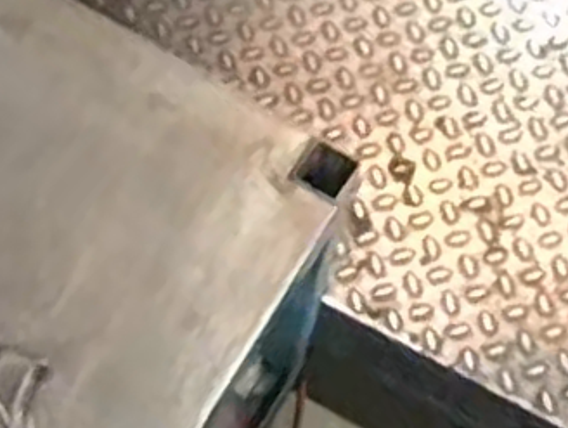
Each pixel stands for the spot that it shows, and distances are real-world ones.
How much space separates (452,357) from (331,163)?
0.482m

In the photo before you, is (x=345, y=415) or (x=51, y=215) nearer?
(x=51, y=215)

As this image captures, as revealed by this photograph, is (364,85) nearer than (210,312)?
No

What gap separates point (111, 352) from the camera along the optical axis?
706 millimetres

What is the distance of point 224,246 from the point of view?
737 mm

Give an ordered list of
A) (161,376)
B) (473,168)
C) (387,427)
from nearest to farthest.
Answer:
(161,376), (473,168), (387,427)

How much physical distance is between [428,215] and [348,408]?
41.5cm

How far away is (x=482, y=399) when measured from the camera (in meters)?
1.477

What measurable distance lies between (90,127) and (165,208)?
8.3cm

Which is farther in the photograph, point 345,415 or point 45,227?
point 345,415

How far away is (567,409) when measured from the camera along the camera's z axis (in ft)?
3.832

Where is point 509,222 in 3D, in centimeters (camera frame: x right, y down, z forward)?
(26.2, 1.0, 123.9)

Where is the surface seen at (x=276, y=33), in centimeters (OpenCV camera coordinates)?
(-1.0, -22.5, 130.8)

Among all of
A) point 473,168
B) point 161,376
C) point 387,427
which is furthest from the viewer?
point 387,427

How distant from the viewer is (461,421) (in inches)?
58.24

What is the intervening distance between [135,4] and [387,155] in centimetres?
37.4

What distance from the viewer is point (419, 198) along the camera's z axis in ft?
4.060

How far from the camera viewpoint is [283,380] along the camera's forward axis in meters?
1.311

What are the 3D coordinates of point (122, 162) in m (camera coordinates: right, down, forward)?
(-0.117, -0.038, 0.747)

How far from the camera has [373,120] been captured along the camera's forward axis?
1.273 meters

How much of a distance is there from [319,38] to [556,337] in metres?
0.455

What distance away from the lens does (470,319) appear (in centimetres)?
119.8

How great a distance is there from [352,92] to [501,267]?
27.4cm
